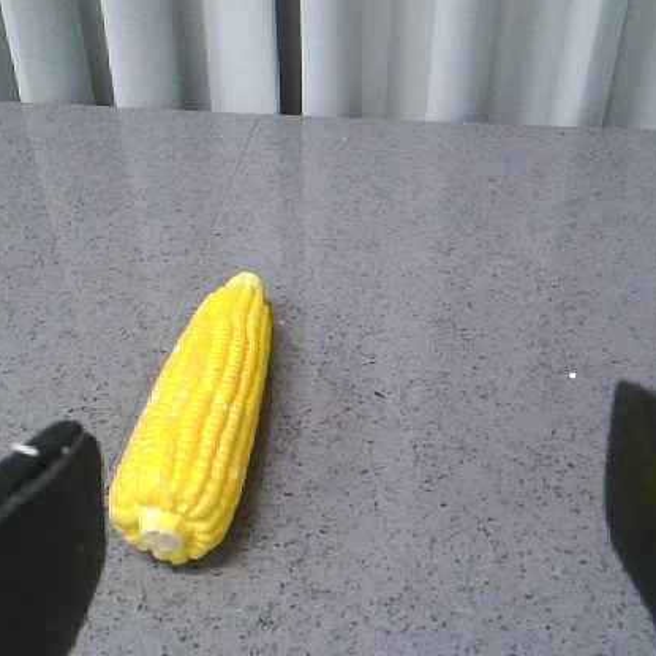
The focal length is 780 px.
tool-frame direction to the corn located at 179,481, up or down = down
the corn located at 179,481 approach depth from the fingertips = 6.1 inches
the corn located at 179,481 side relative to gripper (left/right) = left
